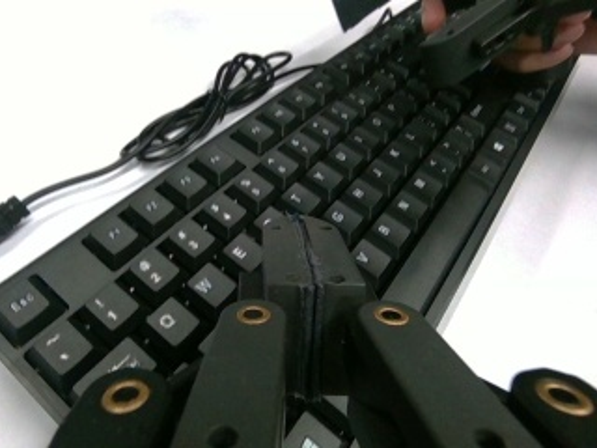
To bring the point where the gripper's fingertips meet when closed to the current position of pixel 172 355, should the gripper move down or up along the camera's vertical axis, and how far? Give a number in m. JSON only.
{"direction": "down", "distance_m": 0.035}

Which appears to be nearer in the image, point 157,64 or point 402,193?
point 402,193

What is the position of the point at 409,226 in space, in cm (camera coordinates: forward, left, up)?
(18.5, -4.9, -0.1)

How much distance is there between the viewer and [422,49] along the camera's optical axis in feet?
0.692

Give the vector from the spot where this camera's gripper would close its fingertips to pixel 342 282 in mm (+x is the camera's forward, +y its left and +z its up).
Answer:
(-34, -9, -4)

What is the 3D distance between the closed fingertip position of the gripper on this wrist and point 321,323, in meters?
0.037

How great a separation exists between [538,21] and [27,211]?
255 mm

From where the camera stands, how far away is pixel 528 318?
0.187 m

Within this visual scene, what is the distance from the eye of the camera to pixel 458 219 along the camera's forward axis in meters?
0.194

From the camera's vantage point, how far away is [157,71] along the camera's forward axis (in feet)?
0.823

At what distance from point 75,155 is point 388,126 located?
165mm

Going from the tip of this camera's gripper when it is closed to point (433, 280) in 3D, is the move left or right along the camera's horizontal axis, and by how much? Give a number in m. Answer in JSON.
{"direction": "right", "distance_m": 0.055}

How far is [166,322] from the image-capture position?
0.132 meters

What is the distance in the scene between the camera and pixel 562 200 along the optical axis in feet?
0.792

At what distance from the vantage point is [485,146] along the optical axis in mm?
232

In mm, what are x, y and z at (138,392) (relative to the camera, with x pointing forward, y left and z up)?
(54, 22, -24)

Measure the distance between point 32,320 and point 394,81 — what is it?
0.747ft

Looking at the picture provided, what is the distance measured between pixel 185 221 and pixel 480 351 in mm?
131

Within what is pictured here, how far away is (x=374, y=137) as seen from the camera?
0.703 ft

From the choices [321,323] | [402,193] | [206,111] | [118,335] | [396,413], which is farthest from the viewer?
[206,111]

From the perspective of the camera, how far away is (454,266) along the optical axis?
0.180 meters

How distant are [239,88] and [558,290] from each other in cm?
19.4

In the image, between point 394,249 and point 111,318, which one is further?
point 394,249

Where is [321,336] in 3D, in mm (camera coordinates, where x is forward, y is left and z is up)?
(79, -4, -22)

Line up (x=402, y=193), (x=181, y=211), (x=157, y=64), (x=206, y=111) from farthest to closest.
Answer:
(x=157, y=64) > (x=206, y=111) > (x=402, y=193) > (x=181, y=211)

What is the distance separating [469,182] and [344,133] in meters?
0.067

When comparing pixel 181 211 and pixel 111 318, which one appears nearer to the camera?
pixel 111 318
